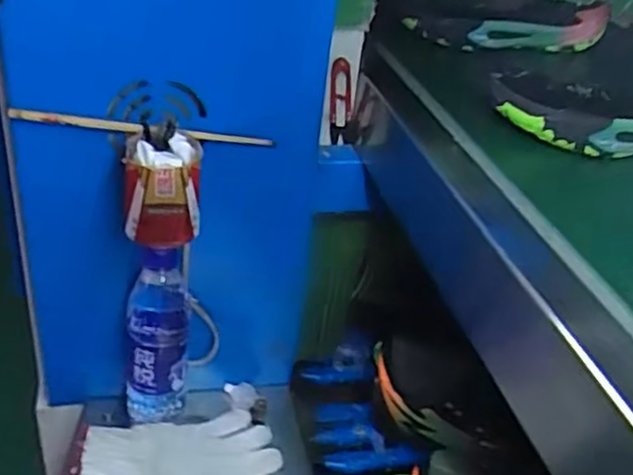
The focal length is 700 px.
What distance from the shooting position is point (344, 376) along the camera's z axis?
0.921 m

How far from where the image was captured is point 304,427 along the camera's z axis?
836 mm

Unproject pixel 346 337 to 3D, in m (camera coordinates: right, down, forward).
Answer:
(0.040, 0.134, 0.944)

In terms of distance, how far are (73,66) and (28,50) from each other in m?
0.080

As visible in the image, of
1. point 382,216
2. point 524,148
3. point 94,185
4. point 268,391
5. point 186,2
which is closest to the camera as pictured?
point 524,148

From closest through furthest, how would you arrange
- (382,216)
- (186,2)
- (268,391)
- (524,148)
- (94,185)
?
(524,148), (94,185), (382,216), (268,391), (186,2)

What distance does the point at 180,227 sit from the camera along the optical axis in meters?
0.610

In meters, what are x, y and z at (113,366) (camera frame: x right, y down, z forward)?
(-0.227, 0.144, 0.775)

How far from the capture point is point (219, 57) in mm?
972

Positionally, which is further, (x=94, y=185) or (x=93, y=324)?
(x=93, y=324)

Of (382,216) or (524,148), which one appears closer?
(524,148)

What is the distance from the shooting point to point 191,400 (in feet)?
2.665

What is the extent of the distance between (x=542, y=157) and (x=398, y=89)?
16.3 centimetres

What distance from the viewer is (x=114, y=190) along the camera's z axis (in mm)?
662

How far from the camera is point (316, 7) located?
76.6 centimetres

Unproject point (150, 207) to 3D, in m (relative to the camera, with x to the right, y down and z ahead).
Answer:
(-0.142, -0.026, 0.593)

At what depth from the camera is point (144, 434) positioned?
0.725 meters

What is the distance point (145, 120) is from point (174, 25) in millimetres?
421

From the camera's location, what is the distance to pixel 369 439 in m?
0.816

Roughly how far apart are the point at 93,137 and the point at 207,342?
273 millimetres

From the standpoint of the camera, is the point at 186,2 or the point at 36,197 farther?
the point at 186,2

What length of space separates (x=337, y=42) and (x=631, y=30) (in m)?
0.472

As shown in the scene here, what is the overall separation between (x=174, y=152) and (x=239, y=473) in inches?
13.29
